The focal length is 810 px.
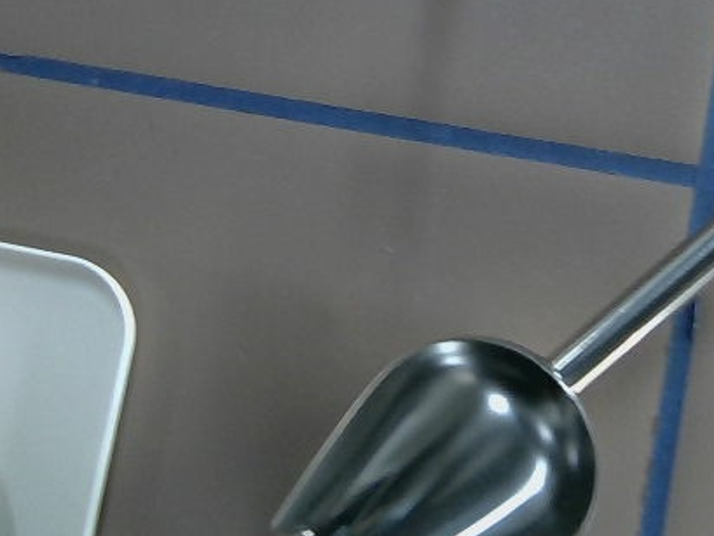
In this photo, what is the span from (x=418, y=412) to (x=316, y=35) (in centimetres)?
18.2

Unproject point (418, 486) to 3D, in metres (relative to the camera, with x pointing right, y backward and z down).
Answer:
(0.025, -0.330, 0.089)

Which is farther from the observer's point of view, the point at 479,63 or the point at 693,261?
the point at 479,63

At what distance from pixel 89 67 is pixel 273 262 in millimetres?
133

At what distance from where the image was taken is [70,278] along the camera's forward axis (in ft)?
1.277

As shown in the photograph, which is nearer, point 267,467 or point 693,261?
point 693,261

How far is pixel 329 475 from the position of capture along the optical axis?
0.339 m

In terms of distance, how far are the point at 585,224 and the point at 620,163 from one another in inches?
1.25

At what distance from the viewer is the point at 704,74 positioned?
349 millimetres

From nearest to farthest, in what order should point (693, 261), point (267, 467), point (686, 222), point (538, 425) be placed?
point (693, 261) < point (538, 425) < point (686, 222) < point (267, 467)

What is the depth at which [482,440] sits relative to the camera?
324 millimetres

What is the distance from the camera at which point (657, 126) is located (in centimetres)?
35.1

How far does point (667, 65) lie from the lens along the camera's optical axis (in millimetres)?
352

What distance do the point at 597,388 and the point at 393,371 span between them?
9.5 centimetres

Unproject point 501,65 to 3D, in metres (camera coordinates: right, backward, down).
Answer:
(0.067, -0.364, -0.093)

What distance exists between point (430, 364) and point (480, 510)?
63mm

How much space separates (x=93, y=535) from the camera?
1.252ft

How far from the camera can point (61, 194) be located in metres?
0.398

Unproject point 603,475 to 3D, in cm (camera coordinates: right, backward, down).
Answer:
(10.7, -34.8, 9.1)

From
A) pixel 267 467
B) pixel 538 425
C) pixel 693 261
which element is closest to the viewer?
pixel 693 261

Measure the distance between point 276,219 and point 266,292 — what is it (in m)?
0.034

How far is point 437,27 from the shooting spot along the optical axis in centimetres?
37.1
